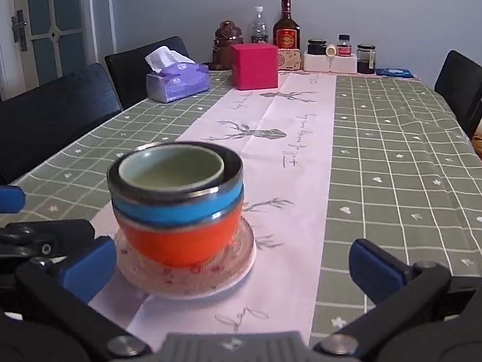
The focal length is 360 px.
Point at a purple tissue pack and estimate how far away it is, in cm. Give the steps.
Location: (179, 80)
Edge pixels: (146, 90), (209, 72)
Size in pixels = sqrt((209 - 146)^2 + (90 - 72)^2) = 66 px
True size ≈ 17.6 cm
Distance from the camera = focal length * true size / size in pixels = 360 * 17.6 / 66 = 96.0 cm
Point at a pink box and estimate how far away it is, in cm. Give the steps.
Location: (254, 69)
Edge pixels: (232, 67), (277, 65)
Size in pixels = sqrt((277 - 232)^2 + (67 - 65)^2) = 45 px
True size ≈ 12.5 cm
Distance from the camera = focal length * true size / size in pixels = 360 * 12.5 / 45 = 100.0 cm
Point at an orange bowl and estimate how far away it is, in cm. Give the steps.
Location: (187, 246)
Edge pixels: (127, 239), (235, 229)
Size in pixels = sqrt((235 - 127)^2 + (239 - 229)^2) = 108 px
True size ≈ 10.0 cm
Distance from the camera = focal length * true size / size in pixels = 360 * 10.0 / 108 = 33.3 cm
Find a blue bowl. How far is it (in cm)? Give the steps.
Location: (162, 216)
Edge pixels: (123, 213), (235, 201)
Size in pixels = sqrt((235 - 123)^2 + (213 - 201)^2) = 113 px
True size ≈ 9.7 cm
Distance from the camera = focal length * true size / size in pixels = 360 * 9.7 / 113 = 30.9 cm
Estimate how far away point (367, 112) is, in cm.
80.4
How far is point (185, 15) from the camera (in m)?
1.36
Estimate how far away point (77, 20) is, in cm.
165.1
